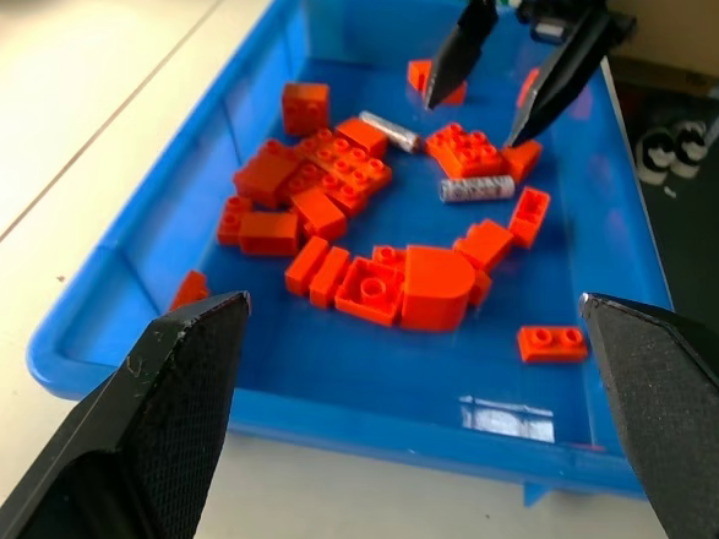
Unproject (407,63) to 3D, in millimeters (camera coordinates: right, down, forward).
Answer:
(39, -169, 394)

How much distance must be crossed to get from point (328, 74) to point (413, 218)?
17.0cm

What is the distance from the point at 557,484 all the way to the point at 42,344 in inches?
6.89

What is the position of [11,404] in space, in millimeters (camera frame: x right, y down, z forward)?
(-149, 58, 209)

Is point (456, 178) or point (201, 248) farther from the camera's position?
point (456, 178)

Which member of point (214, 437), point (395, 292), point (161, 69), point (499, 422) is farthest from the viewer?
point (161, 69)

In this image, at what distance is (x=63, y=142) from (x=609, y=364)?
1.161 feet

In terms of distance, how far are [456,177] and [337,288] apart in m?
0.115

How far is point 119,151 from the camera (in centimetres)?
31.8

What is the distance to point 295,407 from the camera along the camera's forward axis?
15.6 cm

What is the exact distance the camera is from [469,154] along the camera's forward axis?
0.975ft

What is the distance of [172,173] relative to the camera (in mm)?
223

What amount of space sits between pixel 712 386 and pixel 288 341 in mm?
187

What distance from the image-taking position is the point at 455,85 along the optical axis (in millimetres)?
291

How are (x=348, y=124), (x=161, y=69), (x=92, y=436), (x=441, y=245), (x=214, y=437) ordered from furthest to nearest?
1. (x=161, y=69)
2. (x=348, y=124)
3. (x=441, y=245)
4. (x=214, y=437)
5. (x=92, y=436)

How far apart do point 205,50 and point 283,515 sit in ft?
1.218

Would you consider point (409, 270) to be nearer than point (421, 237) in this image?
Yes

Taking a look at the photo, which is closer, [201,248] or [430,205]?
[201,248]

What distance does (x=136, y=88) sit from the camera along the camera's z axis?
0.368 m

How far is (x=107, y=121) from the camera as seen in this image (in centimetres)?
33.9

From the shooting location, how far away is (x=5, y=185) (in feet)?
0.969

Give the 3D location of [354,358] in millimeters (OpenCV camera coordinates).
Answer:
(-2, 41, 225)

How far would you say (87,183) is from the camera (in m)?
0.299
